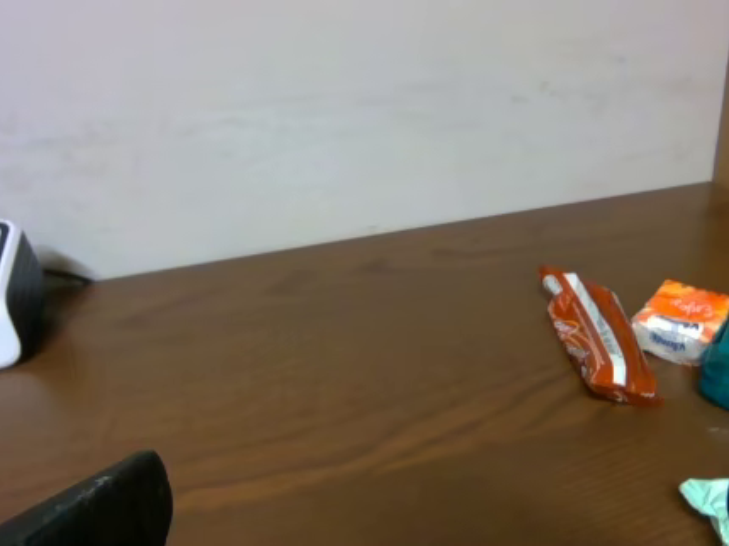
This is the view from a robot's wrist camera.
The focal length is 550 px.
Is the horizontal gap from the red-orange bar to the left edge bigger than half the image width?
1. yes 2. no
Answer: 1.
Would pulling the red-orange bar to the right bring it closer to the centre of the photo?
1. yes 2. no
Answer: 2.
